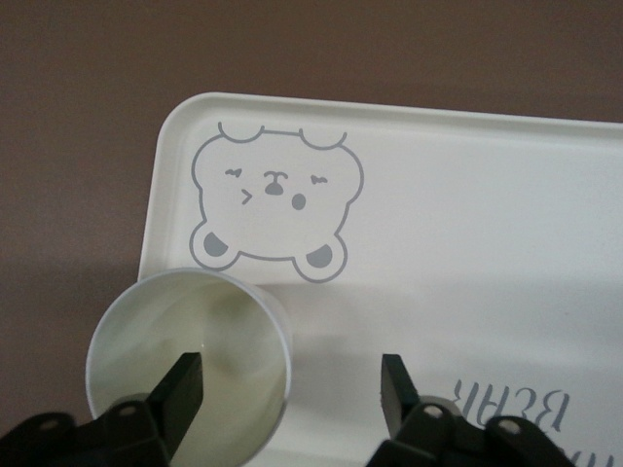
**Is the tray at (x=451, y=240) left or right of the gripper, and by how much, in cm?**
right 9 cm

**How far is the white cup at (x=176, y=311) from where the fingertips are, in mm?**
about 64 mm

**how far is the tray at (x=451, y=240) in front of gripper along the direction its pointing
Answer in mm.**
about 57 mm

